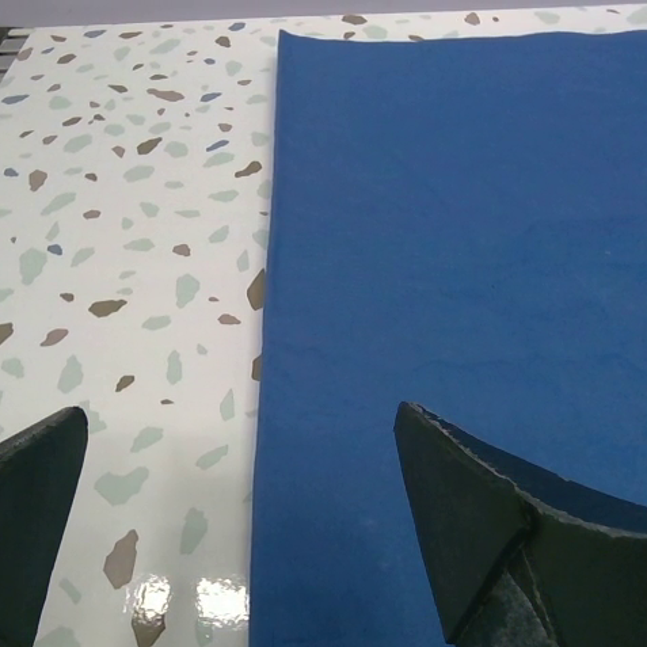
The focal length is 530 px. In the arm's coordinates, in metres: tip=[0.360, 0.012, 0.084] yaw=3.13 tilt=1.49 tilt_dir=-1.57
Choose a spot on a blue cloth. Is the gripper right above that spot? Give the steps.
Blue cloth: pixel (484, 240)
Spot straight below the gripper: (264, 502)
Gap right in the image ≈ 0.115 m
Gap up in the image ≈ 0.133 m
Image right, in the arm's axes = (cos(yaw), sin(yaw)) = (cos(3.13), sin(3.13)) = (-1.000, 0.012)
Image up, in the arm's axes = (-sin(yaw), cos(yaw)) = (-0.012, -1.000)
Move = gap right × image right + gap up × image up = 0.115 × (-1.000, 0.012) + 0.133 × (-0.012, -1.000) = (-0.117, -0.132) m
Target = tip + move = (0.360, 0.012) + (-0.117, -0.132) = (0.243, -0.120) m
Distance to move = √((-0.117)² + (-0.132)²) = 0.176 m
Lined up (within 0.02 m)? 0.176 ≥ 0.02, so no
